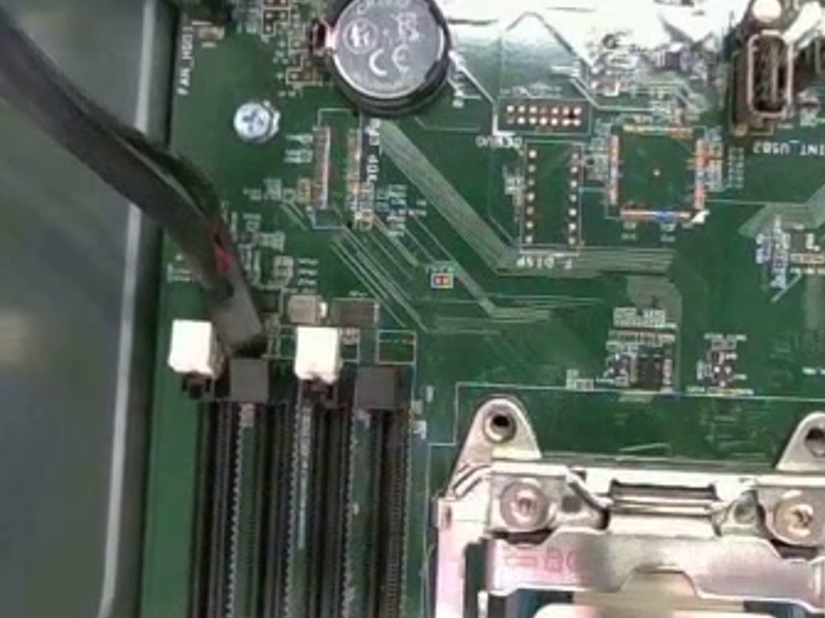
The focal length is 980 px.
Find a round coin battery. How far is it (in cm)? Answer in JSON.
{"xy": [387, 43], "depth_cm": 17.1}
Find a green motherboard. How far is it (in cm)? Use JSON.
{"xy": [695, 178], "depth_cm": 17.3}
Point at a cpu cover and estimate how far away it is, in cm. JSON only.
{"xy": [671, 533], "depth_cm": 16.4}
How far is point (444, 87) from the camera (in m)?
0.176
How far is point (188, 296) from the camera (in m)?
0.175
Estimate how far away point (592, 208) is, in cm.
17.4
